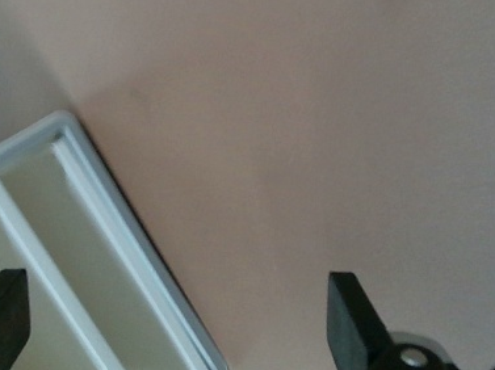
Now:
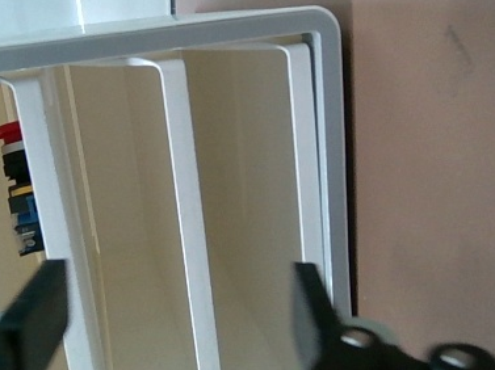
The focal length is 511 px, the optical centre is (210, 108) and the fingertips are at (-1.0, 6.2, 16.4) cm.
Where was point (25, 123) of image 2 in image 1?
out of view
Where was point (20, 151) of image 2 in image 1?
out of view
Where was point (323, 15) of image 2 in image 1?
[63, 113]
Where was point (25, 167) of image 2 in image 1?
out of view
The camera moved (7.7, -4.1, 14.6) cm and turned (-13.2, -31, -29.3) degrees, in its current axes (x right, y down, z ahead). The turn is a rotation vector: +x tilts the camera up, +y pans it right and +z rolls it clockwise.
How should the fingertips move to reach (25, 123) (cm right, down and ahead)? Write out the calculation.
In image 1: out of view, so can't triangulate
Estimated depth ~ 23.1 cm
Right of the camera = (x - centre x) * depth / focal length = (25 - 210) * 23.1 / 511 = -8.4 cm
Down from the camera = (y - centre y) * depth / focal length = (123 - 108) * 23.1 / 511 = 0.7 cm
From the fingertips = (right, down, depth) - fingertips = (-8.4, 0.7, 23.1) - (-1.0, 6.2, 16.4) = (-7.4, -5.5, 6.7) cm
Between the fingers? no
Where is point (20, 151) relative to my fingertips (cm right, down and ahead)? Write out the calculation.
In image 1: out of view, so can't triangulate
Estimated depth ~ 28.1 cm
Right of the camera = (x - centre x) * depth / focal length = (20 - 210) * 28.1 / 511 = -10.4 cm
Down from the camera = (y - centre y) * depth / focal length = (151 - 108) * 28.1 / 511 = 2.4 cm
From the fingertips = (right, down, depth) - fingertips = (-10.4, 2.4, 28.1) - (-1.0, 6.2, 16.4) = (-9.4, -3.8, 11.7) cm
Between the fingers? no
